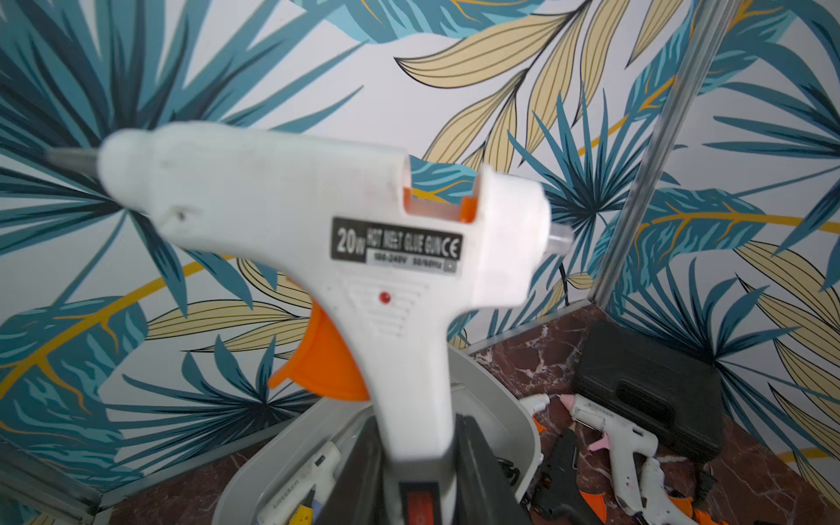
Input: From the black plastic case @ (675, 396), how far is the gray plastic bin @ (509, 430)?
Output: 323 mm.
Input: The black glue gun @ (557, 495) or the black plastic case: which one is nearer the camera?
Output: The black glue gun.
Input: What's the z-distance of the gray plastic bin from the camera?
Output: 552 mm.
